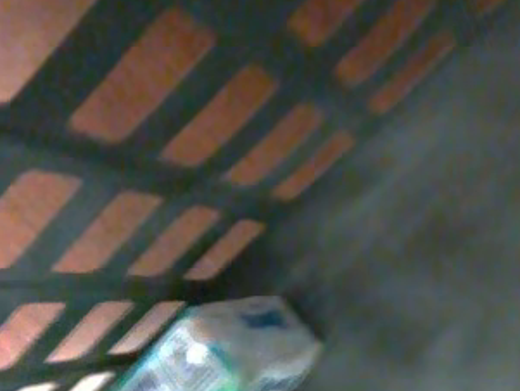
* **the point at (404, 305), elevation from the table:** 0 mm
